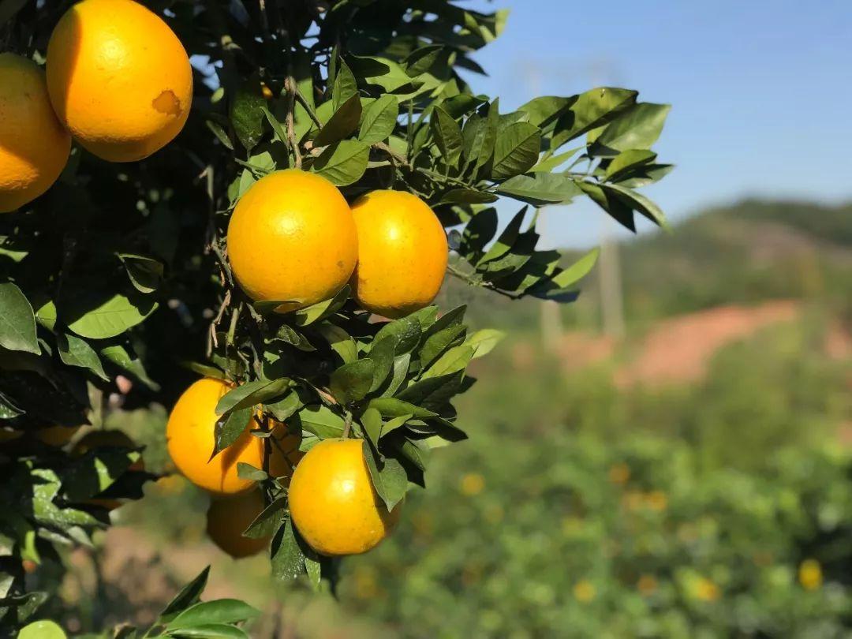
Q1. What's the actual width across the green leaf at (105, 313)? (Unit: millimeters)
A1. 27 mm.

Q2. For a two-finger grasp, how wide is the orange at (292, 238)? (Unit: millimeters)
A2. 77 mm.

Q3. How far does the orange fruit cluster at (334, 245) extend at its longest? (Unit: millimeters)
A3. 123 mm.

